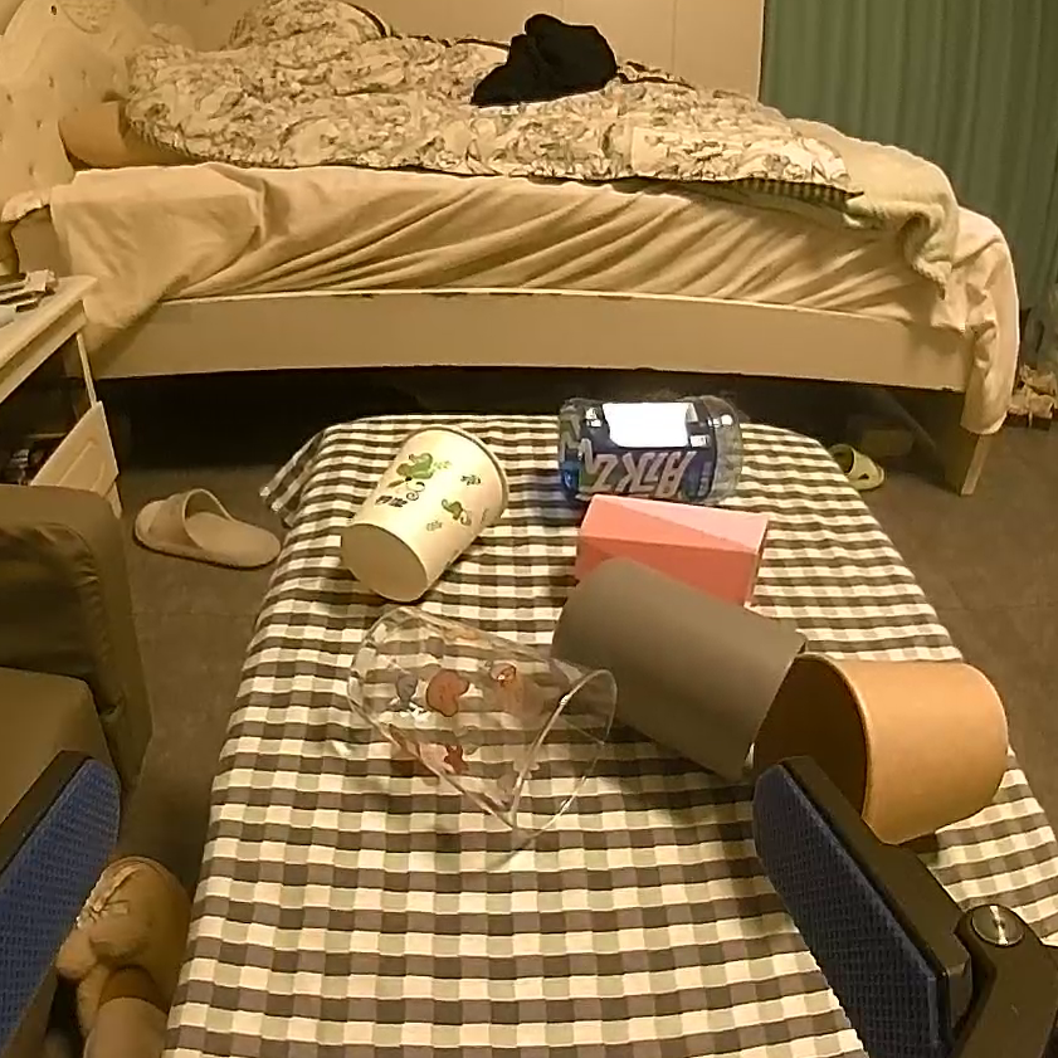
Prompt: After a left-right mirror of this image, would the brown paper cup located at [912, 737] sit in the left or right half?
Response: left

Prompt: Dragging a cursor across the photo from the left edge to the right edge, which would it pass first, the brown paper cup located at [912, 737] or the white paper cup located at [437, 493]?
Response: the white paper cup

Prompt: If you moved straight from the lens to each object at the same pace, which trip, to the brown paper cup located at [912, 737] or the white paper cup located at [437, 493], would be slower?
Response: the white paper cup

